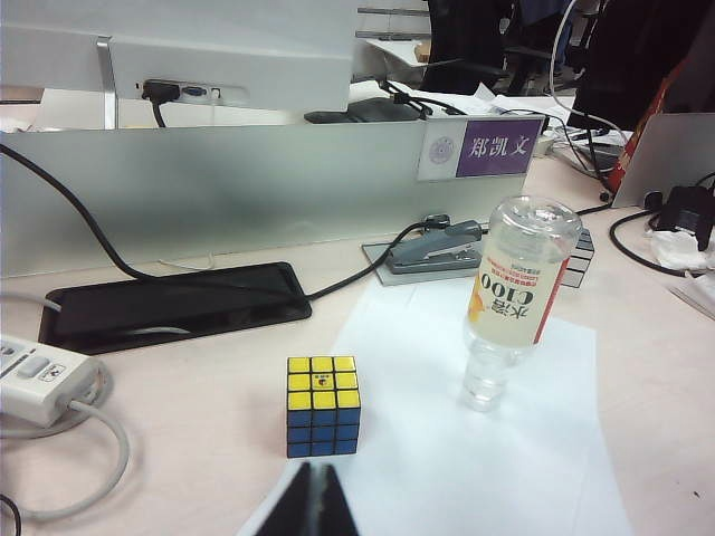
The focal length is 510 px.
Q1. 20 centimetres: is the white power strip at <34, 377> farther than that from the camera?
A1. Yes.

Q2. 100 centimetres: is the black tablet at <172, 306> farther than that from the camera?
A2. No.

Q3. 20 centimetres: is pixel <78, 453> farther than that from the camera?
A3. Yes.

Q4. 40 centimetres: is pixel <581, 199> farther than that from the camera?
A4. Yes.

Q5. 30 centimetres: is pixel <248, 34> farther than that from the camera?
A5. Yes.

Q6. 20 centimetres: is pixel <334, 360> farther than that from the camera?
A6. Yes.

